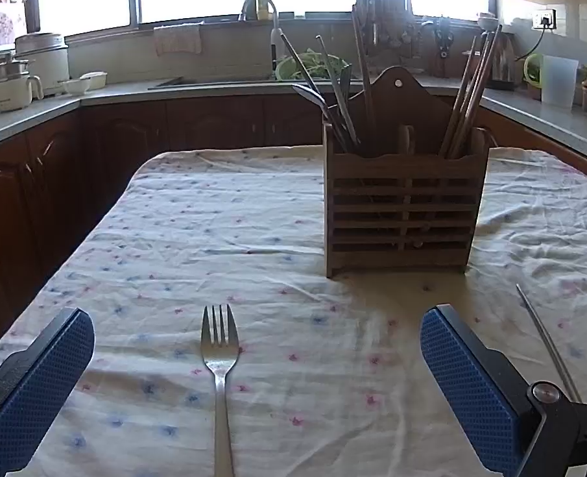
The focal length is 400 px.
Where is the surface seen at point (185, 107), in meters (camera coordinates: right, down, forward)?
(-0.377, -0.457, 1.315)

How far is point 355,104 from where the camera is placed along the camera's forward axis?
0.356 m

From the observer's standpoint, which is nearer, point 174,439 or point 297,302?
point 174,439

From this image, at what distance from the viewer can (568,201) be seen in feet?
1.669

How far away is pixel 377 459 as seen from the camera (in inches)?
7.96

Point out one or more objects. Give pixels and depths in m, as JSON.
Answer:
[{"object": "wooden utensil holder", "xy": [402, 209], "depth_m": 0.339}, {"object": "floral cloth", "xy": [337, 416], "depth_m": 0.231}]

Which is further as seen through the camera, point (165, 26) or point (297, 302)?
point (165, 26)

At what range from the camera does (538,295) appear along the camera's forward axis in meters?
0.326

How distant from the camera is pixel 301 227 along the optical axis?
46.0 cm

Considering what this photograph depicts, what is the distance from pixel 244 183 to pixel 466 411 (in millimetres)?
530

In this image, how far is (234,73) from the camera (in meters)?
1.736

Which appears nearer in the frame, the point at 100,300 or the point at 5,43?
the point at 100,300

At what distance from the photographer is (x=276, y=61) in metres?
1.590

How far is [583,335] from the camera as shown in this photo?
0.270m

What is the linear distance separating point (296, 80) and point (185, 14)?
956mm

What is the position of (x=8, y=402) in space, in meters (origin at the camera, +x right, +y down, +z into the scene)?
(-0.055, 0.035, 0.060)

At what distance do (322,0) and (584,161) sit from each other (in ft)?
5.144

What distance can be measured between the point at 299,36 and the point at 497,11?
114.8 cm
